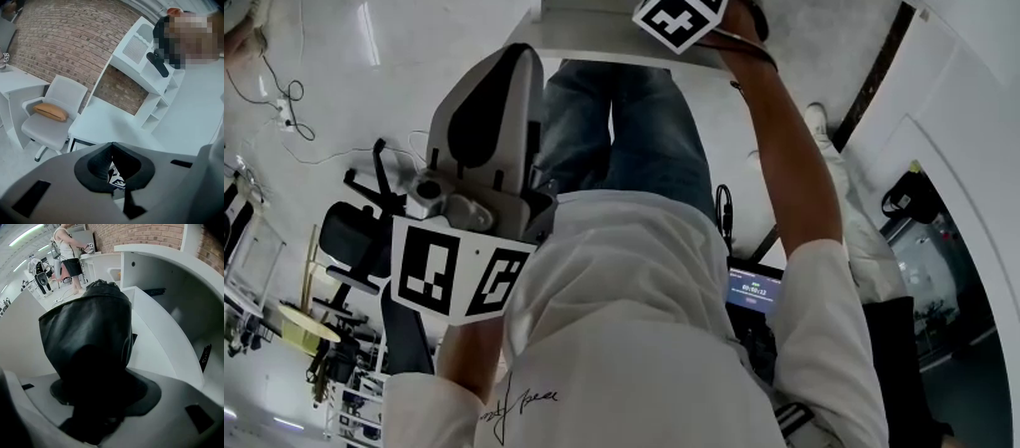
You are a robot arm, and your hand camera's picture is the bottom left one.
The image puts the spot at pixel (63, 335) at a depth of 3 in.
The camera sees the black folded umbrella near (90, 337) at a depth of 3 in.
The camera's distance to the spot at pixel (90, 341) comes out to 3 in.
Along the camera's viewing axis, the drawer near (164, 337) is 6 in out.
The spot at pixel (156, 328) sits 7 in from the camera.
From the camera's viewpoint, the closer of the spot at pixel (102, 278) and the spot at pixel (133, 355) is the spot at pixel (133, 355).
